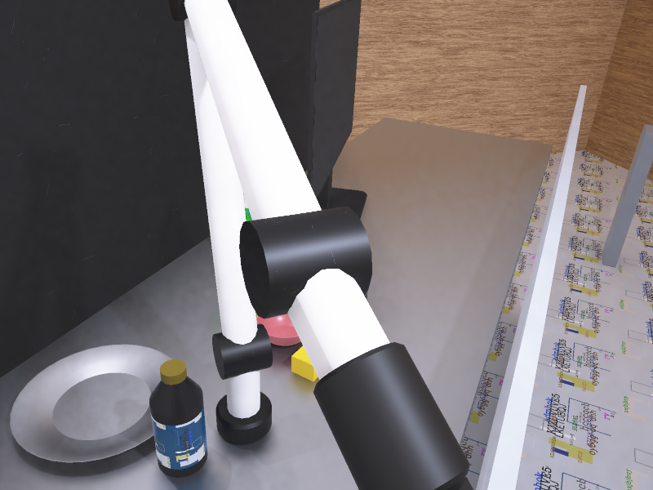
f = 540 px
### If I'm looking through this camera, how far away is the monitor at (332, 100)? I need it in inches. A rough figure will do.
Approximately 47 inches

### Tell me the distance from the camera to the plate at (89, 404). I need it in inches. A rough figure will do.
Approximately 31 inches

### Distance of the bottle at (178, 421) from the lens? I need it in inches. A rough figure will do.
Approximately 25 inches

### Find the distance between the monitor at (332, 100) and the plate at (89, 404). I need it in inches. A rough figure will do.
Approximately 31 inches

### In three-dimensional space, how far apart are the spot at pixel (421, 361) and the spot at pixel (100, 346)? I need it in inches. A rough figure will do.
Approximately 20 inches

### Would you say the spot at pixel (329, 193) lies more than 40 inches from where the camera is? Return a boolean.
True

